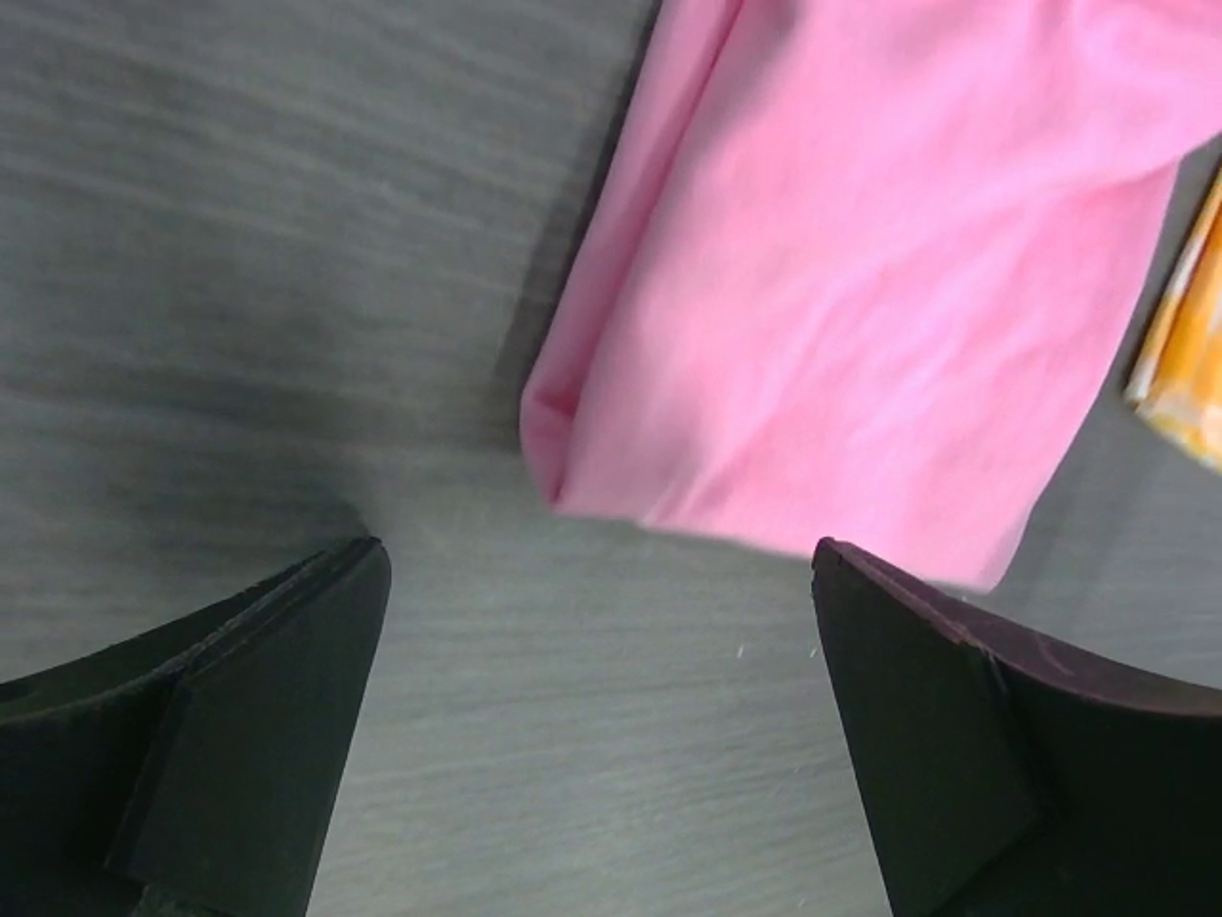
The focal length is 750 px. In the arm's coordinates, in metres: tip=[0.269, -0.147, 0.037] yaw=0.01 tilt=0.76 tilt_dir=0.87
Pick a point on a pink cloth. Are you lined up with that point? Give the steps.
Pink cloth: at (860, 272)
Going straight down, the gripper lands at: (534, 510)
Error right in the image ≈ 0.080 m
Error up in the image ≈ 0.051 m
Image right, in the arm's axes = (cos(yaw), sin(yaw)) = (cos(0.01), sin(0.01)) = (1.000, 0.010)
Image up, in the arm's axes = (-sin(yaw), cos(yaw)) = (-0.010, 1.000)
Move = error right × image right + error up × image up = 0.080 × (1.000, 0.010) + 0.051 × (-0.010, 1.000) = (0.079, 0.052) m
Target = tip + move = (0.269, -0.147) + (0.079, 0.052) = (0.348, -0.095) m
Distance to move = √(0.079² + 0.052²) = 0.095 m
Lined up (within 0.02 m)? 0.095 ≥ 0.02, so no
